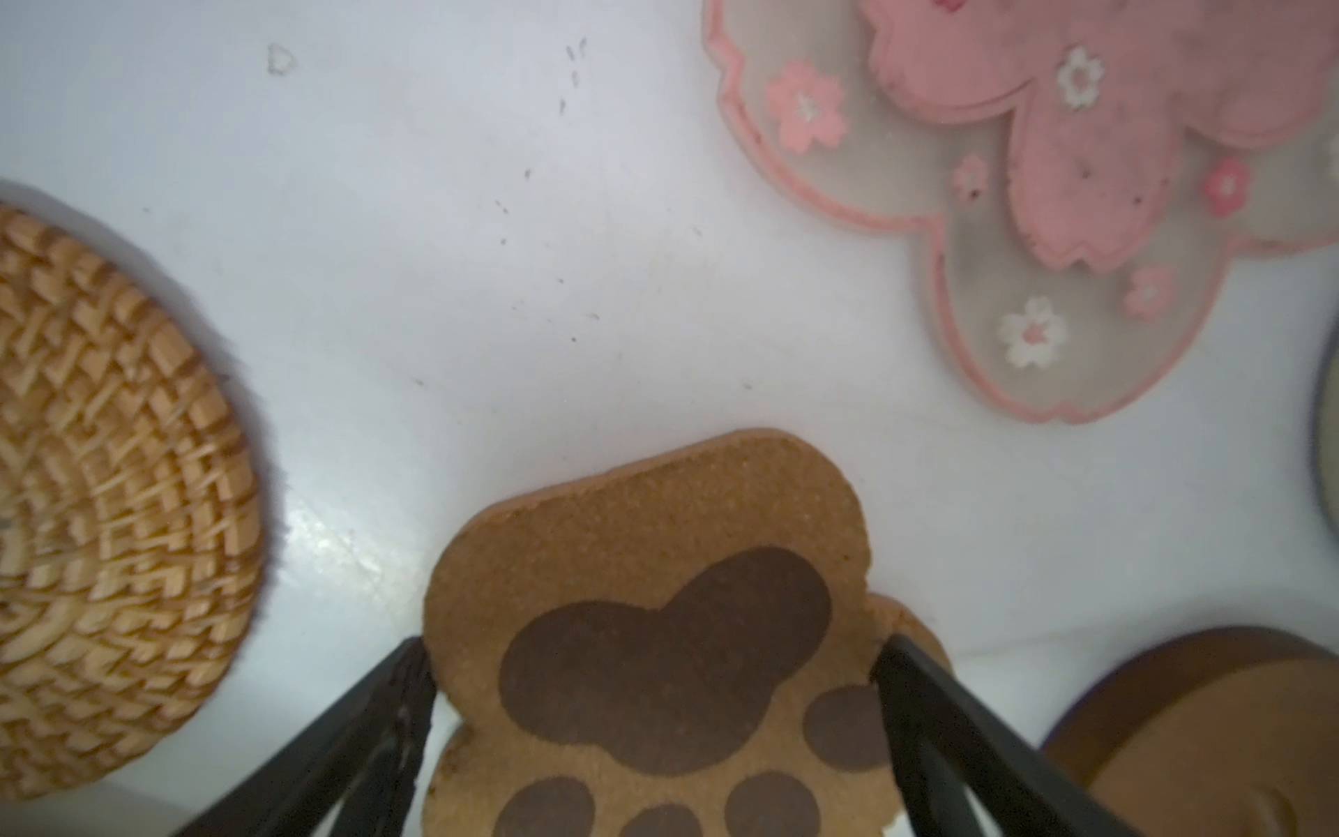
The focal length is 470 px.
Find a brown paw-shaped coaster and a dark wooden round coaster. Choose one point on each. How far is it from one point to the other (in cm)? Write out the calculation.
Brown paw-shaped coaster: pixel (653, 522), depth ~ 9.0 cm
Dark wooden round coaster: pixel (1196, 725), depth ~ 10.6 cm
Gap across the image ~ 13.2 cm
Depth gap = 10.6 - 9.0 = 1.6 cm
Straight-line distance = sqrt(gap across the image**2 + depth gap**2) = sqrt(13.2**2 + 1.6**2) = 13.3 cm
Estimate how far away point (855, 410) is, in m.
0.10
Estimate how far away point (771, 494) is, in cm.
9.1
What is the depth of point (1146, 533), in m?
0.11
